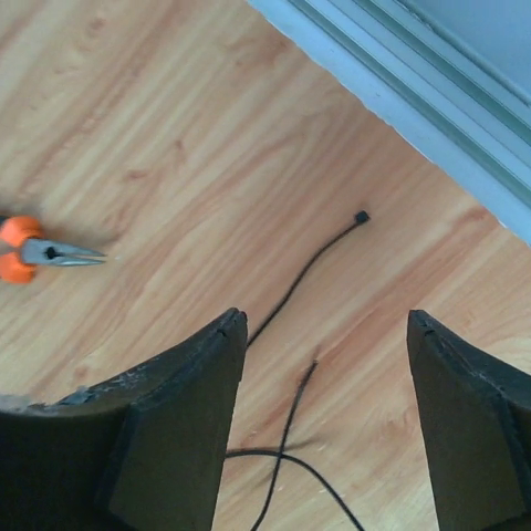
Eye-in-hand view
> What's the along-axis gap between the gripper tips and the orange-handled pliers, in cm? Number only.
12.5
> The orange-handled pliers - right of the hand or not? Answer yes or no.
No
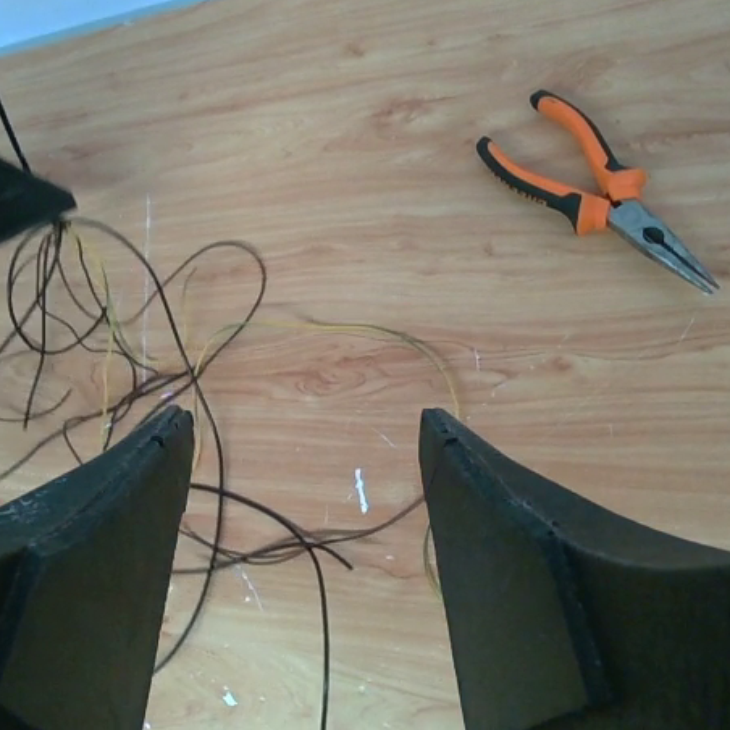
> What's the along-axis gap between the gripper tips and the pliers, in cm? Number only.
19.8
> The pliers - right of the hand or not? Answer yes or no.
Yes
